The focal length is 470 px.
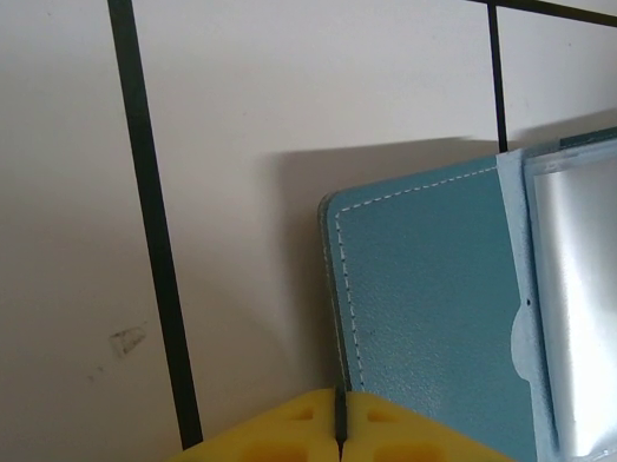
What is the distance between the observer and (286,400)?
98 mm

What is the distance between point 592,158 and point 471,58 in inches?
1.84

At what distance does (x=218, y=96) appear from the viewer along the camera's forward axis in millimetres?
91

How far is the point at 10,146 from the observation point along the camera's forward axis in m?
0.074

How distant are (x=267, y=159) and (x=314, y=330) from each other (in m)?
0.038

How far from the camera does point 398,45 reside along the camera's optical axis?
11.3cm

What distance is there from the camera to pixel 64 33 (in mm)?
78

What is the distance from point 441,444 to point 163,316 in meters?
0.052

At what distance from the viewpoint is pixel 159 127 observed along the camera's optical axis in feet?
0.280

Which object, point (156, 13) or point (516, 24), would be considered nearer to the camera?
point (156, 13)

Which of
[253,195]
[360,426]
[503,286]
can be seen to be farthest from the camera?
[503,286]

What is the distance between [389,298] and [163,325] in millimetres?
44

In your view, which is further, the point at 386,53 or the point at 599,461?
the point at 599,461

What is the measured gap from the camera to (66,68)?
0.255 feet

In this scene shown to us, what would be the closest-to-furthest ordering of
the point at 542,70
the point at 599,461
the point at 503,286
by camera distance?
the point at 503,286 → the point at 542,70 → the point at 599,461

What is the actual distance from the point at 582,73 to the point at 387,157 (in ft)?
0.306

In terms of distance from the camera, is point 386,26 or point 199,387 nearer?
point 199,387

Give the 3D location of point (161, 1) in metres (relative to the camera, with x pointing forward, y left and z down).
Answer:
(0.085, 0.026, -0.041)

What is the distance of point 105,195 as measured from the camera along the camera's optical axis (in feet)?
0.265

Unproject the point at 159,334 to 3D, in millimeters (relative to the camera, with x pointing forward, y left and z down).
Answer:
(85, 27, 19)

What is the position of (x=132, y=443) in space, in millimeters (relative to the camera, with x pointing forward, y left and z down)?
(83, 31, 38)

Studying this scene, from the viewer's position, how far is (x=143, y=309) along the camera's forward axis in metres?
0.084
